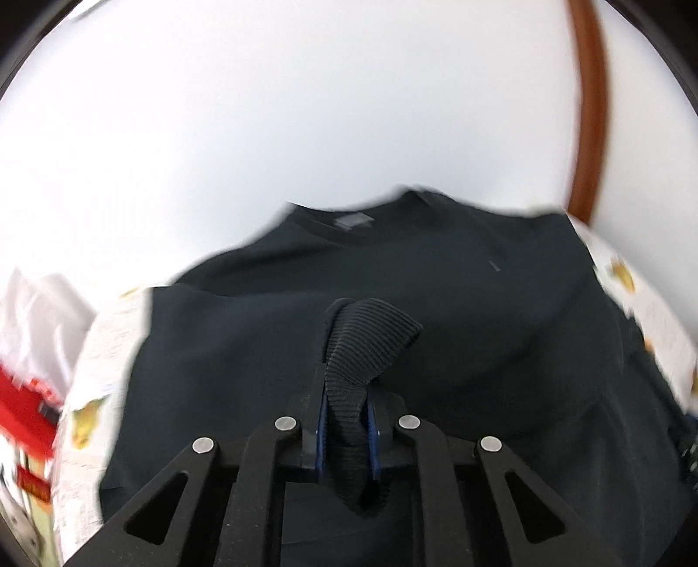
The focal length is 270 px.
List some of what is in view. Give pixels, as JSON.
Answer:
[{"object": "ribbed sleeve cuff", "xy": [371, 332]}]

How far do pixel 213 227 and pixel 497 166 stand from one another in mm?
444

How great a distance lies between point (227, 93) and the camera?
0.214 metres

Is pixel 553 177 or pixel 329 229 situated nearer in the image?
pixel 329 229

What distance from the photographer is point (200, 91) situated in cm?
20.1

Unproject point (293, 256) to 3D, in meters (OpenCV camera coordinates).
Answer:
(-0.059, -0.052, 0.302)

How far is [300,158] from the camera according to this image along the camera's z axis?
0.292 metres

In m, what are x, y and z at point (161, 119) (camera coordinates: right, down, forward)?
(-0.217, -0.215, 0.205)

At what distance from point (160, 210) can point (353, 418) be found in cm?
34.8

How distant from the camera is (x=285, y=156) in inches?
11.24

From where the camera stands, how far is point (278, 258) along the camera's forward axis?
299 mm

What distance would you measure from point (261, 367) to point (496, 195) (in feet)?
1.459

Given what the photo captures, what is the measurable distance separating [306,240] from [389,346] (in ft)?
0.730

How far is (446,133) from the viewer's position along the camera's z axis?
305mm

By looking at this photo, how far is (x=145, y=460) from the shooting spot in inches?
5.15

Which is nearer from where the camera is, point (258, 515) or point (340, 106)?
point (258, 515)

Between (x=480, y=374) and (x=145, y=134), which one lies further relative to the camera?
(x=145, y=134)

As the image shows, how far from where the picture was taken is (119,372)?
217mm
